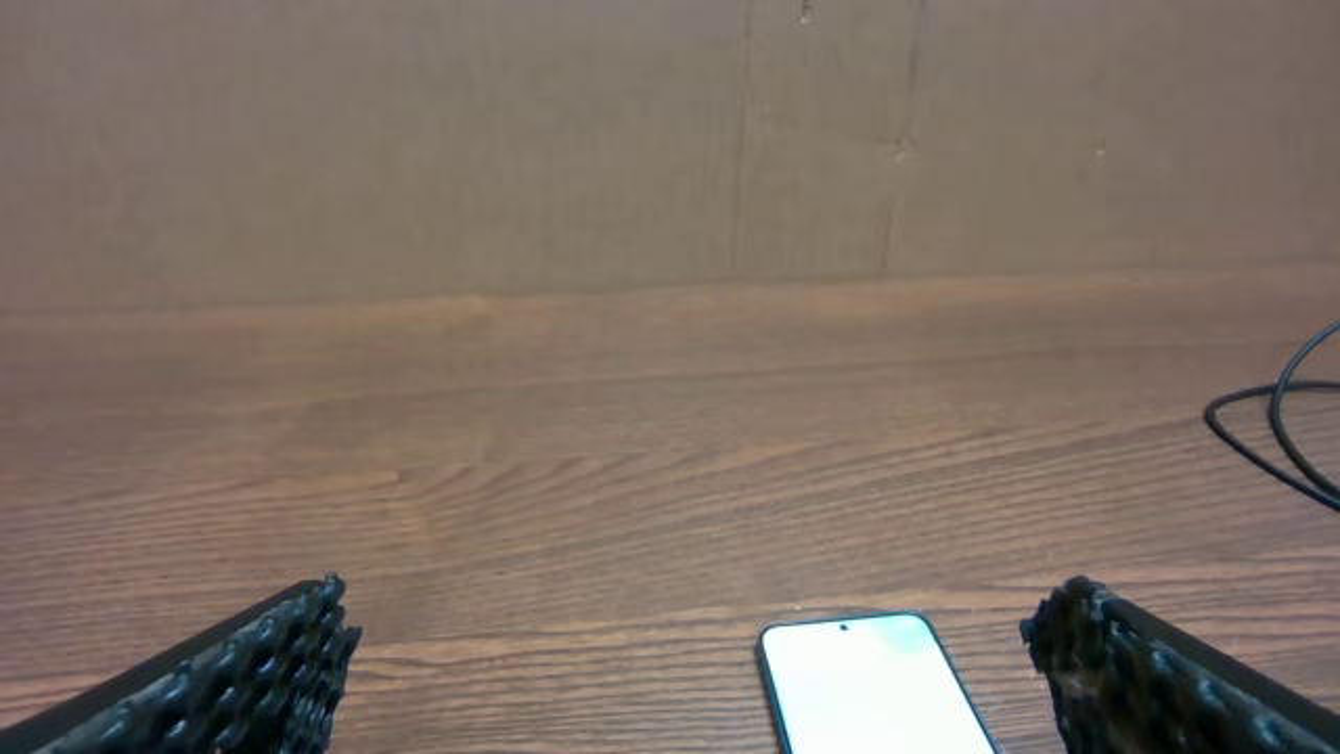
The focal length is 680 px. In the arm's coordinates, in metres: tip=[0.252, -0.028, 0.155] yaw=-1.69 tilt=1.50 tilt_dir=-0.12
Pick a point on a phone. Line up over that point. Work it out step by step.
Phone: pixel (867, 694)
Going straight down, the gripper lands: below the picture
Offset right in the picture ≈ 0.082 m
Offset up in the picture ≈ 0.105 m
Picture right, in the arm's axes = (cos(yaw), sin(yaw)) = (cos(-1.69), sin(-1.69)) = (-0.119, -0.993)
Picture up, in the arm's axes = (-sin(yaw), cos(yaw)) = (0.993, -0.119)
Move = offset right · picture right + offset up · picture up = 0.082 · (-0.119, -0.993) + 0.105 · (0.993, -0.119) = (0.095, -0.094) m
New position = tip + move = (0.252, -0.028) + (0.095, -0.094) = (0.347, -0.122) m
Distance to move = √(0.095² + (-0.094)²) = 0.134 m
Lined up to begin with (within 0.02 m)? 0.134 ≥ 0.02, so no
